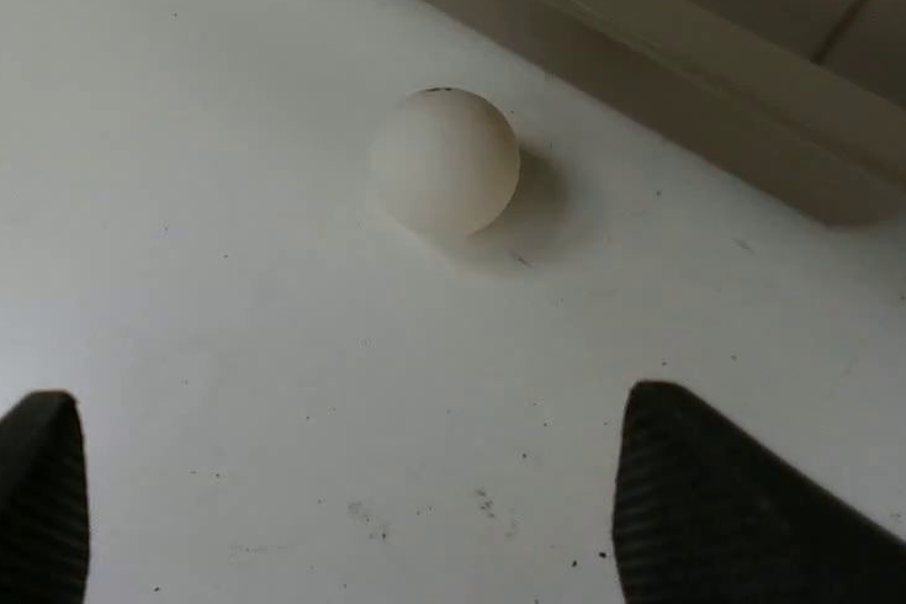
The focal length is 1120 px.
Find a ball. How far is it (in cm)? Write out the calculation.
Pixel: (443, 149)
Edge pixels: (392, 215), (498, 109)
Size in the image = √((498 − 392)² + (215 − 109)²) = 150 px
Actual size ≈ 3.9 cm
Depth = focal length × actual size ÷ size in the image = 1120 × 3.9 ÷ 150 = 29.1 cm
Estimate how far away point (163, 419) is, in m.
0.298
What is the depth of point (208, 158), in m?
0.332
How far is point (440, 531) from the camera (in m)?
0.277
